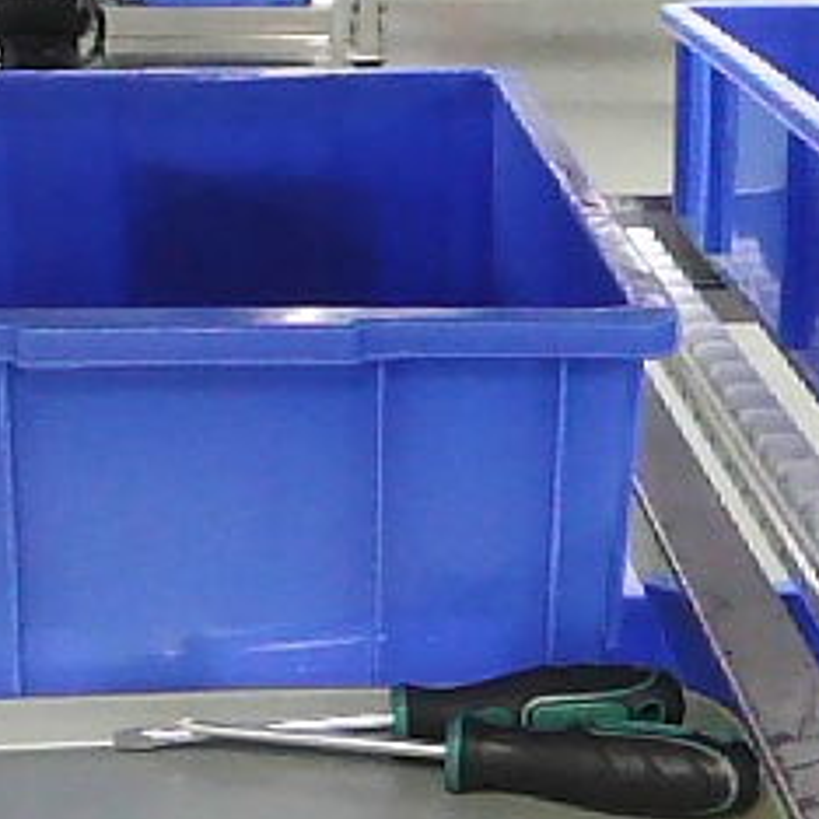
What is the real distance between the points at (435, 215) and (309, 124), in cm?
9.7
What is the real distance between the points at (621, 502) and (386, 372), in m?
0.104
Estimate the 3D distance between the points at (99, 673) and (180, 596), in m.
0.044
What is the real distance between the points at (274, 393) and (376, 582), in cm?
8.5
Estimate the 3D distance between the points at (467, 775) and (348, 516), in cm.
10.4
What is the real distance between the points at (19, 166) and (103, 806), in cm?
52.6
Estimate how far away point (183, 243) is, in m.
1.069
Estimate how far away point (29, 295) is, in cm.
107.6
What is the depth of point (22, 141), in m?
1.052
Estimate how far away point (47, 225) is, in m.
1.060
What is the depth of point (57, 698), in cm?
65.5
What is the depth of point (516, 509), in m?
0.648
